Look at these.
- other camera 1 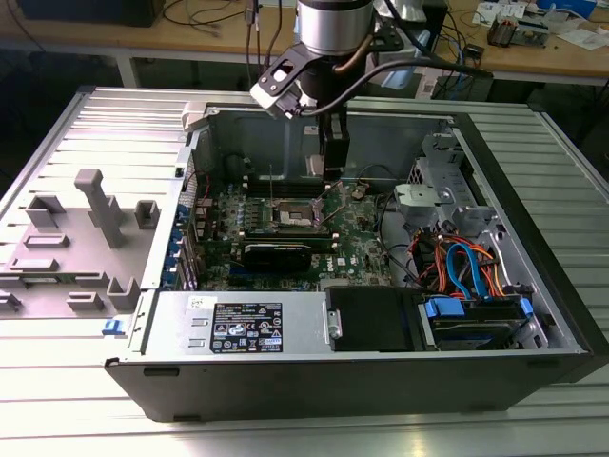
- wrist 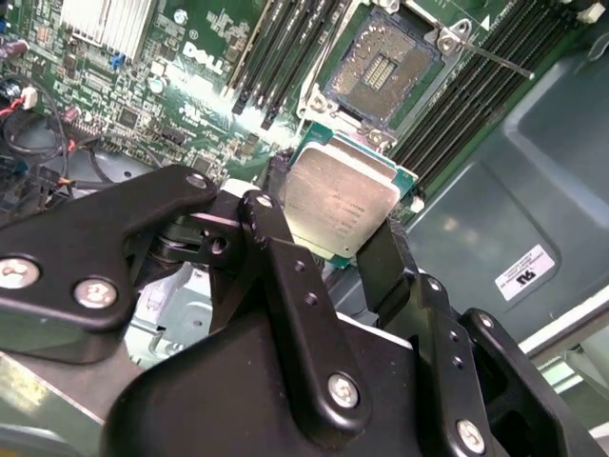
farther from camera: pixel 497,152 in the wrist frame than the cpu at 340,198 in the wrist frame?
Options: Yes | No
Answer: Yes
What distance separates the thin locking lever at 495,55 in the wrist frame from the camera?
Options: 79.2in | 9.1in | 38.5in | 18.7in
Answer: 9.1in
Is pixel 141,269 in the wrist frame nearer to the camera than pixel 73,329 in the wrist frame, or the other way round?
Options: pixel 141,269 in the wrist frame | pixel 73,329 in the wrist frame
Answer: pixel 73,329 in the wrist frame
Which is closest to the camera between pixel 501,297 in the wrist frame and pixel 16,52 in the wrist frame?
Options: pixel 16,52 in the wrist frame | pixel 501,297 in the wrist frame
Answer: pixel 501,297 in the wrist frame
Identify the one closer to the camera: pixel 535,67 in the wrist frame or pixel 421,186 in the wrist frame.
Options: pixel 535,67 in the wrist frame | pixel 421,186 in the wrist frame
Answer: pixel 535,67 in the wrist frame
